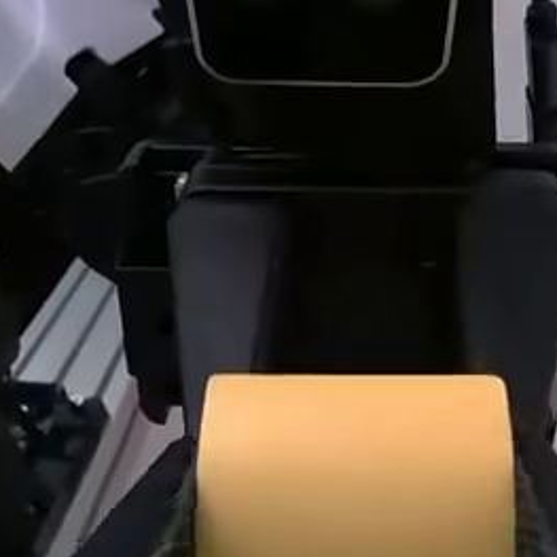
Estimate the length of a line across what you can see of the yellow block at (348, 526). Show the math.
Actual size ≈ 3.0 cm
Edge pixels: (198, 526), (513, 526)
Size in pixels = 513 − 198 = 315 px
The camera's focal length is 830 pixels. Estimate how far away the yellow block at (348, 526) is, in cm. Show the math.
Distance = focal length × actual size ÷ size in pixels = 830 × 3.0 ÷ 315 = 7.9 cm
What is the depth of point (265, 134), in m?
0.16
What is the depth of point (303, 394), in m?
0.09
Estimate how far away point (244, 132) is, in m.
0.16
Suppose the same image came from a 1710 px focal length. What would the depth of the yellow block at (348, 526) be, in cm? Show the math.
Distance = focal length × actual size ÷ size in pixels = 1710 × 3.0 ÷ 315 = 16.3 cm
